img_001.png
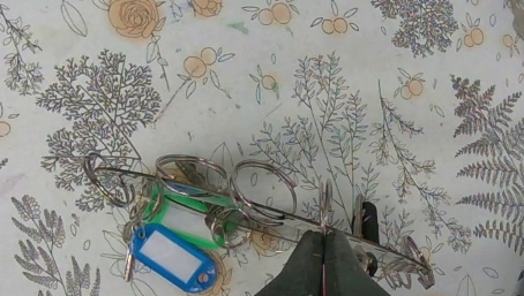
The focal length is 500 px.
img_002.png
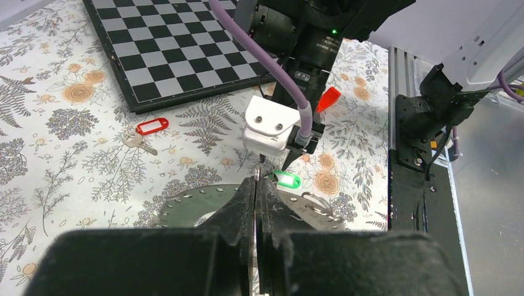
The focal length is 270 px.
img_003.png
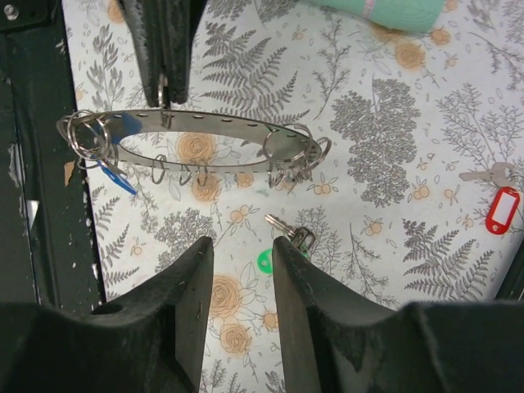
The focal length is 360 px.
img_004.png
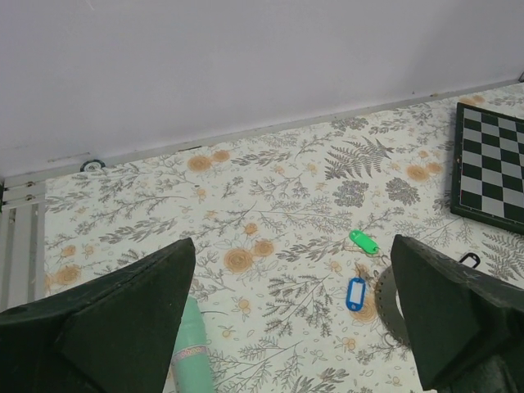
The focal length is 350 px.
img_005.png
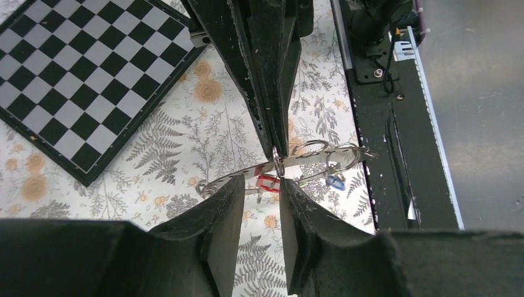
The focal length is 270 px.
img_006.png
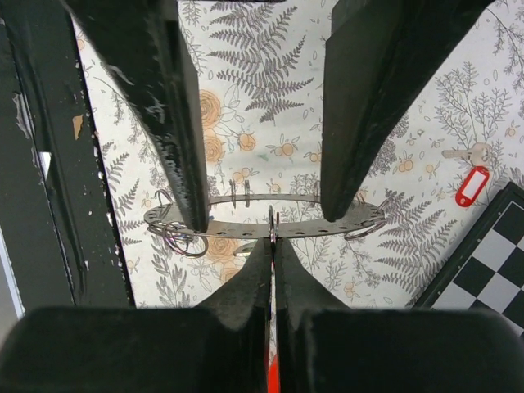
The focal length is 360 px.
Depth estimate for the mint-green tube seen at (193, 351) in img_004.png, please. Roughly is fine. 386 millimeters
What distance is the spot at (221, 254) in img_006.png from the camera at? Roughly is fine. 397 millimeters
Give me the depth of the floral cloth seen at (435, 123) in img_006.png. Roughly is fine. 373 millimeters
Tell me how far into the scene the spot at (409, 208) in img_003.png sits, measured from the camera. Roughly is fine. 352 millimeters
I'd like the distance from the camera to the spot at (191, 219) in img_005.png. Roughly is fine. 86 millimeters
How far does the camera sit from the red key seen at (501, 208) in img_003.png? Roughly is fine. 352 millimeters
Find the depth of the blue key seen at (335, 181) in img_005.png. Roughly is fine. 414 millimeters
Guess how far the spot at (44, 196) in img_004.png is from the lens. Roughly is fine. 574 millimeters
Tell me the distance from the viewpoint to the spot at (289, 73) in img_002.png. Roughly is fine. 295 millimeters
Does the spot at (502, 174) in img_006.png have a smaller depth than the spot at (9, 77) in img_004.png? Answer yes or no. yes
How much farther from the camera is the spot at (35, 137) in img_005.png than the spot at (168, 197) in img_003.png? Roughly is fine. 65 millimeters
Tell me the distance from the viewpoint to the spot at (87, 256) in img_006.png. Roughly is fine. 398 millimeters
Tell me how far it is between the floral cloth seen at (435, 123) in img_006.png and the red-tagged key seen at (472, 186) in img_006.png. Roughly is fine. 83 millimeters
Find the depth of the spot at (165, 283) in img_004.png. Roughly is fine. 121 millimeters
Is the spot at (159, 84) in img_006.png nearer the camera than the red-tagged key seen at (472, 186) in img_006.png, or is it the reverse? the spot at (159, 84) in img_006.png
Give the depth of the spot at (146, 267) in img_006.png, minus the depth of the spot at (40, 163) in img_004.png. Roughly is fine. -215 millimeters
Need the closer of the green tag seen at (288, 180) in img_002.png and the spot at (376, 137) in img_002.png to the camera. the green tag seen at (288, 180) in img_002.png
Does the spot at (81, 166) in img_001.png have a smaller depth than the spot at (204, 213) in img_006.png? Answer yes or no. no
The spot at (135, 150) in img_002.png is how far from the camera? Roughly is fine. 377 millimeters
